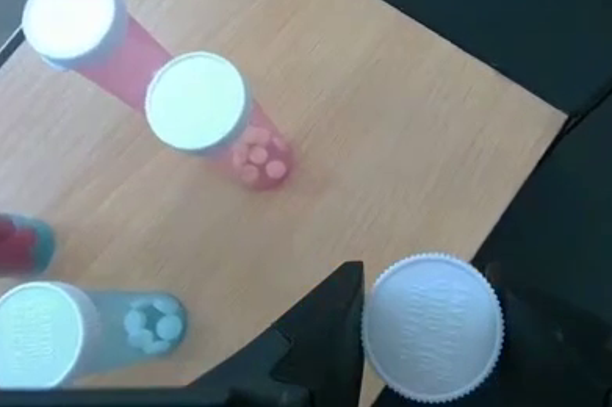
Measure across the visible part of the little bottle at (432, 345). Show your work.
Real size ~ 2.6 cm
Opposite edges: (432, 254), (432, 403)
Size in the image = 403 - 254 = 149 px
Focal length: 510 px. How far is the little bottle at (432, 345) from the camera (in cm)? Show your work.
Depth = focal length * real size / size in the image = 510 * 2.6 / 149 = 8.9 cm
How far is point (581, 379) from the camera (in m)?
0.065
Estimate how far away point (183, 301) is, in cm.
18.0
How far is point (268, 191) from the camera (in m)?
0.186
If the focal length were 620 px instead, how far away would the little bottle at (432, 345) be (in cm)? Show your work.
Depth = focal length * real size / size in the image = 620 * 2.6 / 149 = 10.8 cm
